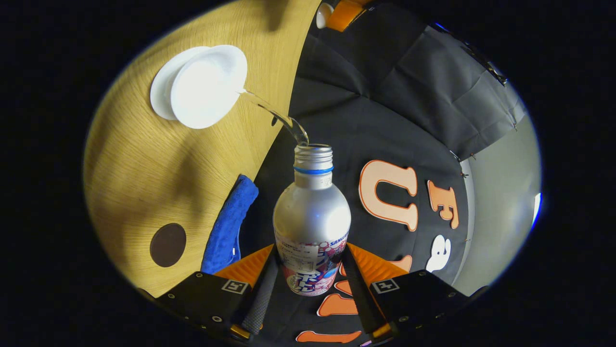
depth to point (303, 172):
9 centimeters
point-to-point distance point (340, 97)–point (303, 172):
69 centimeters
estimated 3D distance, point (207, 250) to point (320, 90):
79 centimeters
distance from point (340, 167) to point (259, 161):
29 centimeters
